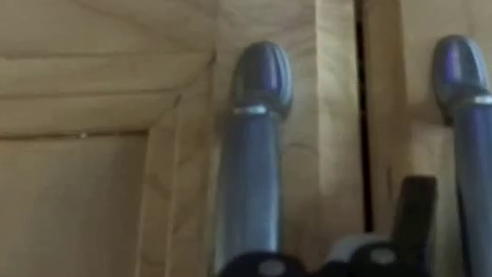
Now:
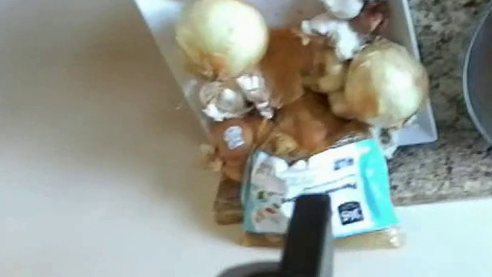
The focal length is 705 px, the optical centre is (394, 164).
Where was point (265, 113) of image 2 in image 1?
out of view
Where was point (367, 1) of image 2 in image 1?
out of view
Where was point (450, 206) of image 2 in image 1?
out of view
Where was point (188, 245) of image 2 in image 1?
out of view
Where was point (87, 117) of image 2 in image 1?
out of view
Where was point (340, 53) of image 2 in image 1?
out of view
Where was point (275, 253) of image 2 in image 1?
out of view
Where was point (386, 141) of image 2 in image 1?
out of view
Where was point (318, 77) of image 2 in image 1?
out of view
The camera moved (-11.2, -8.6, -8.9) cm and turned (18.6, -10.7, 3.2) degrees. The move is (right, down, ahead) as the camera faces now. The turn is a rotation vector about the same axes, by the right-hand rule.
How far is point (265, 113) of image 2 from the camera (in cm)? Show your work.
Match in image 1: out of view, so can't triangulate
Estimated depth ≈ 79.5 cm
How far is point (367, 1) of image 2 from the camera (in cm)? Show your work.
Match in image 1: out of view, so can't triangulate
Estimated depth ≈ 71.4 cm
